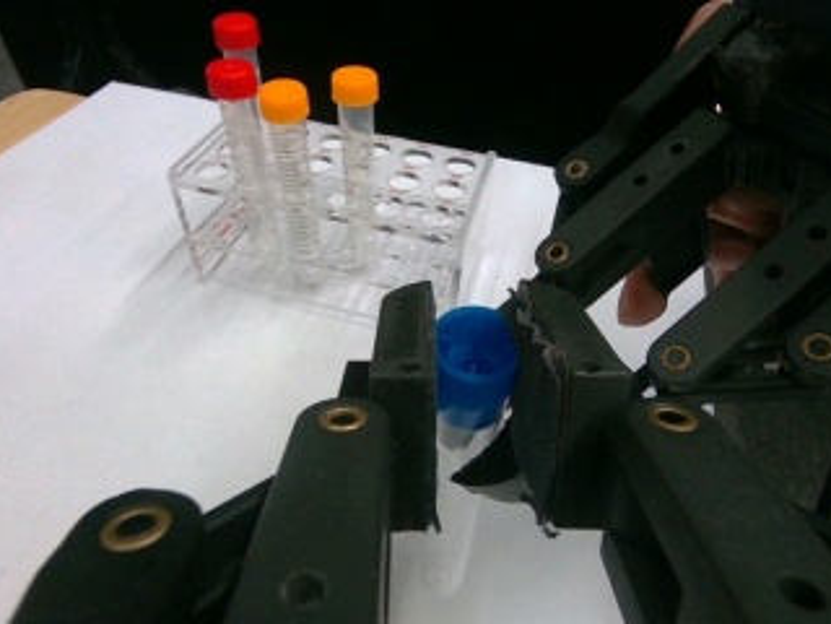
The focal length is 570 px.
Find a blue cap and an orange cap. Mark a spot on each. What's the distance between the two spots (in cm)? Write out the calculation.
Blue cap: pixel (476, 347), depth ~ 10.1 cm
Orange cap: pixel (284, 97), depth ~ 24.3 cm
Offset in the image plane ~ 12.1 cm
Depth offset = 24.3 - 10.1 = 14.2 cm
Straight-line distance = sqrt(offset in the image plane**2 + depth offset**2) = sqrt(12.1**2 + 14.2**2) = 18.7 cm
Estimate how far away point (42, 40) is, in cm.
119.7
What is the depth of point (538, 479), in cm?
8.3
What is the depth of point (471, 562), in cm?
22.8
